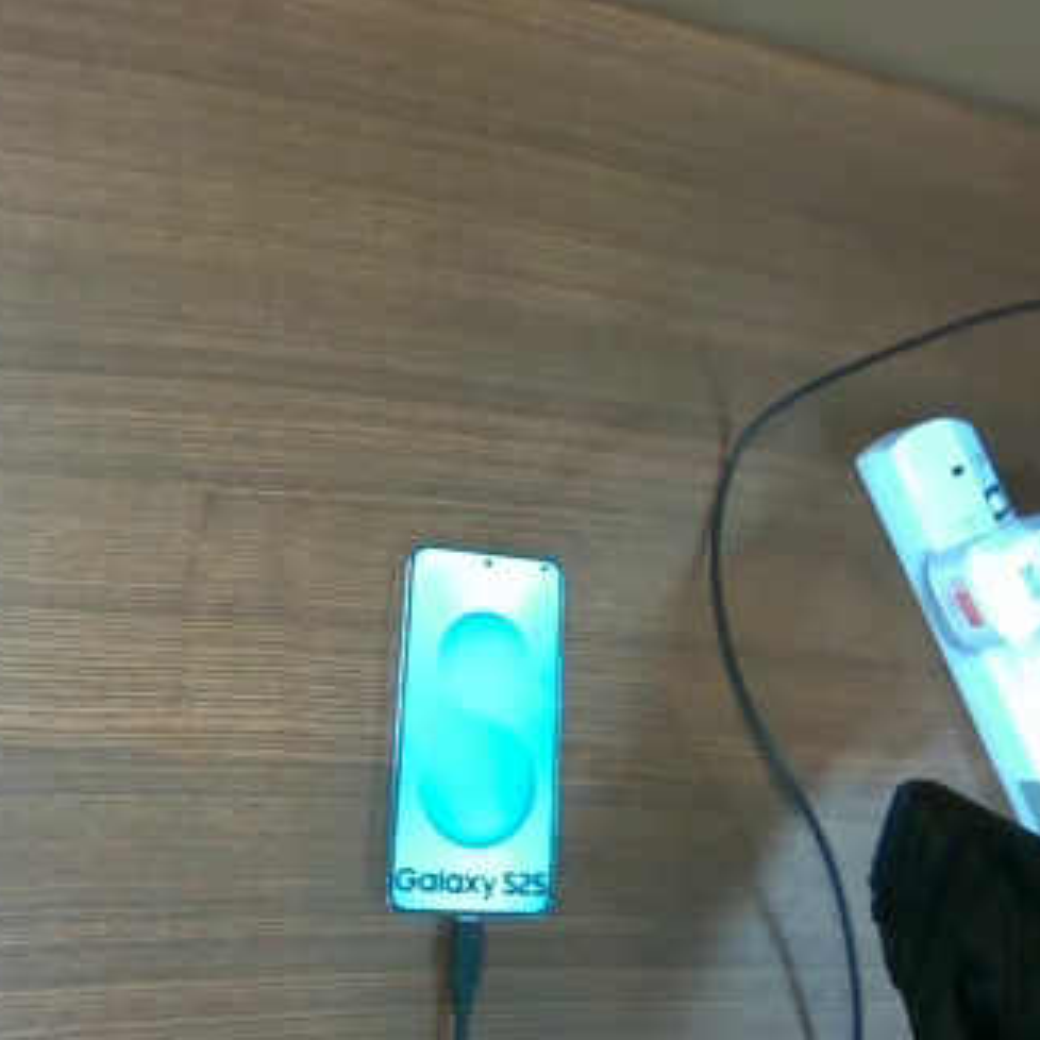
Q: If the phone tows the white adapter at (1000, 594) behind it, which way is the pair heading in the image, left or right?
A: left
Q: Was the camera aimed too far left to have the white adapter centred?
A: yes
